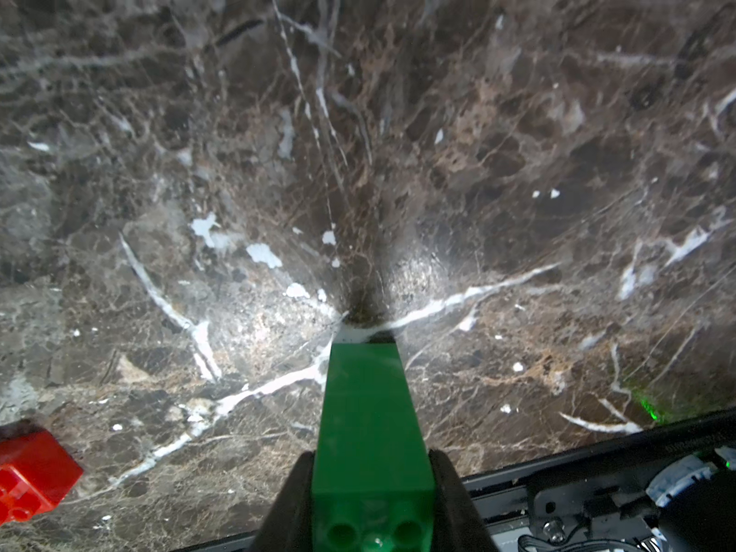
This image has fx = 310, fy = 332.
1. Tell me if the surface at (342, 439) is nearer to the camera than 5 inches. Answer yes or no.
Yes.
2. How far from the surface at (542, 501) is the surface at (516, 55)?
Approximately 8.6 inches.
3. Straight-line distance, the surface at (342, 439) to the surface at (95, 366)?
Approximately 5.2 inches.
4. How far is the surface at (5, 455) located from the surface at (232, 476)?
Approximately 4.1 inches.
5. What's the camera depth reading for the surface at (232, 476)?
Approximately 6.9 inches.
6. Please report the distance between the lens and the surface at (660, 235).
Approximately 5.4 inches.
7. Can you tell how far the surface at (95, 366) is from the camera?
Approximately 5.7 inches.
